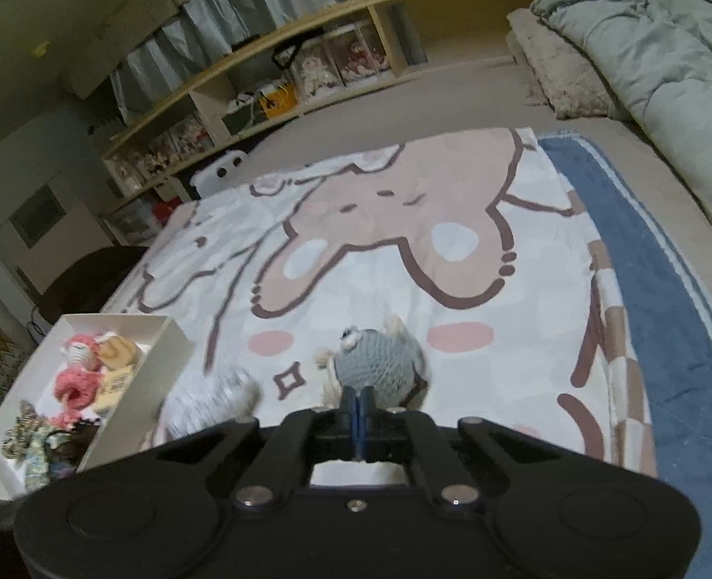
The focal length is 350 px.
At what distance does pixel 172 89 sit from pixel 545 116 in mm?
1599

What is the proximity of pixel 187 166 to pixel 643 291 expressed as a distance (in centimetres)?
150.1

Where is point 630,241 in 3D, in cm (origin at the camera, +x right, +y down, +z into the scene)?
(23.7, -4.5, 23.5)

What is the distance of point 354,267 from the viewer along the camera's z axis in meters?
0.35

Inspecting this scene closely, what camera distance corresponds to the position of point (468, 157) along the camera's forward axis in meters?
0.42

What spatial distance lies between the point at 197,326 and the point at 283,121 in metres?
0.95

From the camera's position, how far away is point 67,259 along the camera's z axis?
1.34 m

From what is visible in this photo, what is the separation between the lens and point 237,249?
47.5 cm

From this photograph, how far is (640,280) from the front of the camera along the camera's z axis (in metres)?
0.21

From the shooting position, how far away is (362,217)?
41.4cm

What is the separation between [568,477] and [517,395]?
0.15 m

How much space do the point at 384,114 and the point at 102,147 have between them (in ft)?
7.88

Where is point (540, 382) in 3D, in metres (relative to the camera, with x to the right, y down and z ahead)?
(0.113, 0.056, 0.189)

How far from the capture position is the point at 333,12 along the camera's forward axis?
0.78 m

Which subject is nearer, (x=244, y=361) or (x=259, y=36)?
(x=244, y=361)

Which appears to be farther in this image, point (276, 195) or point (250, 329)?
point (276, 195)

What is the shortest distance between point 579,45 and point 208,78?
1109 millimetres

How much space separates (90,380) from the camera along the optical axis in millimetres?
324

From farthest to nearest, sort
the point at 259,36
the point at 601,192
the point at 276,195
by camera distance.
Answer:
the point at 259,36 > the point at 276,195 > the point at 601,192

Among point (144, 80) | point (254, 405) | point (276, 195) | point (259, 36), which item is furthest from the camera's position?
point (144, 80)

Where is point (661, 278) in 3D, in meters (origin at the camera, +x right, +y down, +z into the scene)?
(0.241, -0.013, 0.200)

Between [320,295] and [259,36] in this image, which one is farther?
[259,36]

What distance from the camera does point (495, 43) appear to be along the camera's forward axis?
0.91 metres
